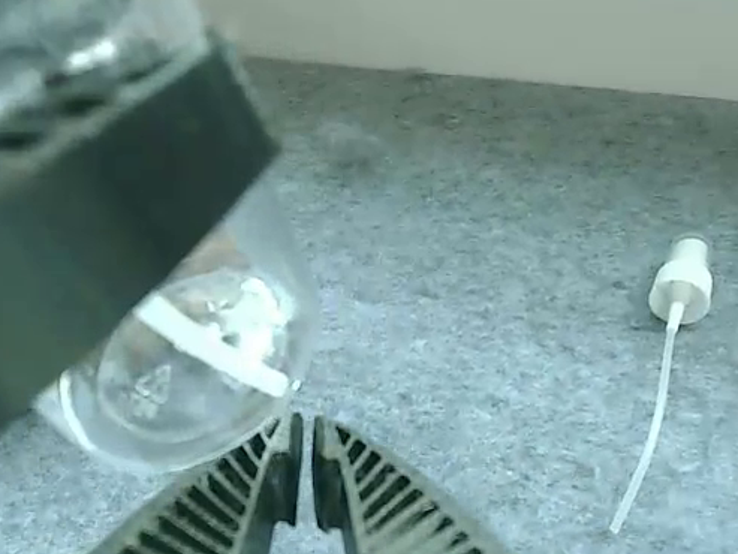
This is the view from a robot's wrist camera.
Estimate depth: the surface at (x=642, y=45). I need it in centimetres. Depth: 42 centimeters.
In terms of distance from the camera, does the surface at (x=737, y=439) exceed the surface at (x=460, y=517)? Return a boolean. true
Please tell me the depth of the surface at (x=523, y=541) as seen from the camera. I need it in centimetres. Approximately 22 centimeters.
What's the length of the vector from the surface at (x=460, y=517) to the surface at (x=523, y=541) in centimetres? Approximately 14 centimeters.
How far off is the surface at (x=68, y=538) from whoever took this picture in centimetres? 24 centimeters from the camera.
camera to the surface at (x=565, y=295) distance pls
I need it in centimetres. I'd estimate 31 centimeters.
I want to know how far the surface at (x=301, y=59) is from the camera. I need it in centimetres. 55 centimeters, roughly.
